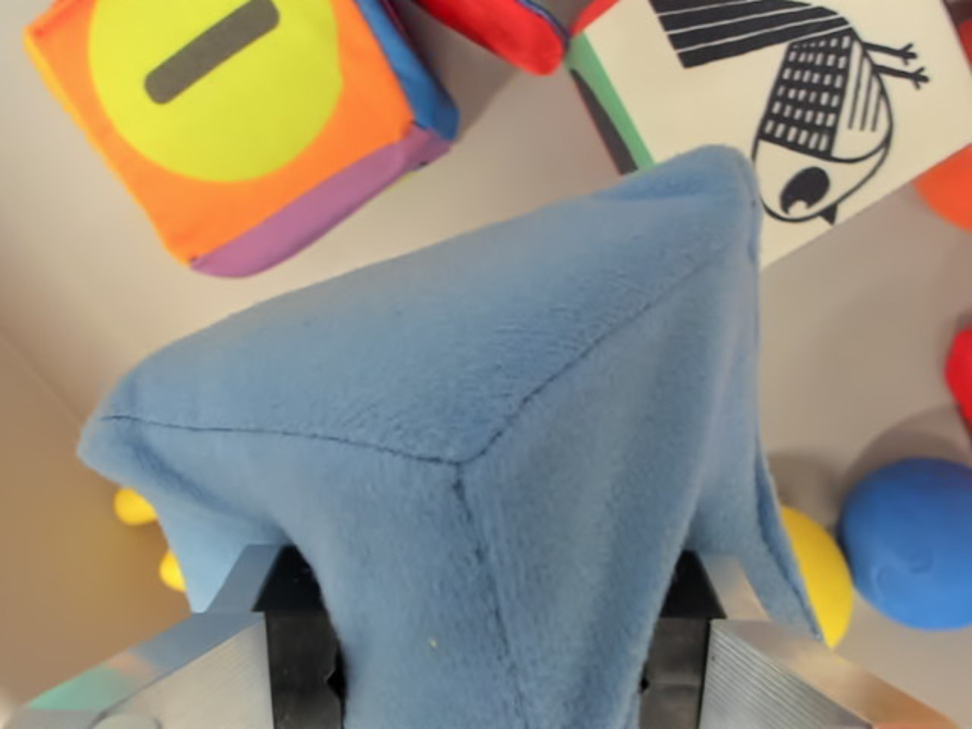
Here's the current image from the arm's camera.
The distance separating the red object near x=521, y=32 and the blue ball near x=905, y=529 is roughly 206 mm.
